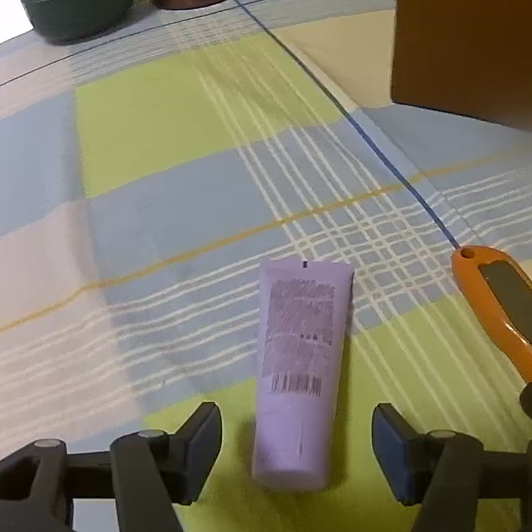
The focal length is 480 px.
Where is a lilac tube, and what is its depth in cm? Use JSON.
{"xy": [300, 363], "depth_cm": 18.2}
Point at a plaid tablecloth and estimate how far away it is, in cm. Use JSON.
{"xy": [157, 161], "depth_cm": 28.1}
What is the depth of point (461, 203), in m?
0.253
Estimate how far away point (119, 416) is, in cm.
19.5
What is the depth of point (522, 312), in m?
0.197
